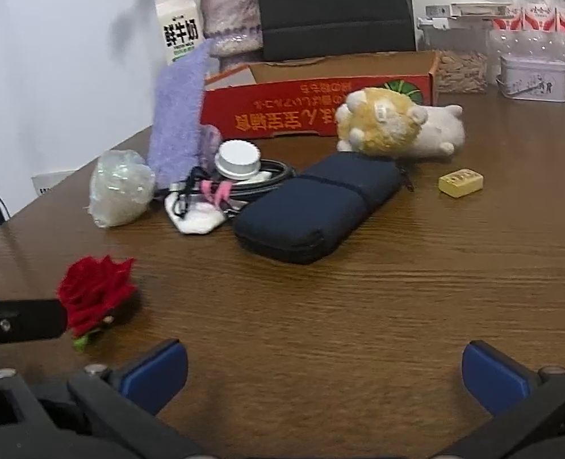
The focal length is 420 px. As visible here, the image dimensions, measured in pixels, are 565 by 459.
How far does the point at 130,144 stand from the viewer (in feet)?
2.106

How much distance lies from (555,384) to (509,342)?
0.380 feet

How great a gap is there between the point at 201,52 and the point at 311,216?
206mm

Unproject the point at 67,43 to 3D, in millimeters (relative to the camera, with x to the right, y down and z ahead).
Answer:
(-585, -496, 948)

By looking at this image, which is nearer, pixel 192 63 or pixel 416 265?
pixel 416 265

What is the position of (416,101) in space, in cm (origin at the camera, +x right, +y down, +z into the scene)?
(14.0, -13.8, 41.9)

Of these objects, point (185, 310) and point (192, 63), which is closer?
point (185, 310)

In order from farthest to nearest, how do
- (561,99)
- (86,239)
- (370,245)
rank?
(561,99) → (86,239) → (370,245)

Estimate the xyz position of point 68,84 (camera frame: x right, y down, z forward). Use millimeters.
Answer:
(-599, -399, 1013)

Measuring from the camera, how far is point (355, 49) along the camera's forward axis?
0.631 metres

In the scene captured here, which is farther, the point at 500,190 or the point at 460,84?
the point at 460,84

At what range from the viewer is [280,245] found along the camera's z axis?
257 mm

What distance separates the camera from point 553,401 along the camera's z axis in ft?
0.214

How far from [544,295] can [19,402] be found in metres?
0.233

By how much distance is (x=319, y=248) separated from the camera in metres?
0.256

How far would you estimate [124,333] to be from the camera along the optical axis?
0.231 meters

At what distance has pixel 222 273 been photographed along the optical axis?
270mm

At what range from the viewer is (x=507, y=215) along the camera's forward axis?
270mm

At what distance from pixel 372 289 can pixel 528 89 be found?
0.508 metres

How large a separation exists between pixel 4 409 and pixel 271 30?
70.7cm

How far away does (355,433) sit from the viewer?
15.2cm

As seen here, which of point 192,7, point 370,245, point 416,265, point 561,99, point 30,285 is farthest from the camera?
point 192,7

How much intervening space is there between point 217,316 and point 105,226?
0.182m
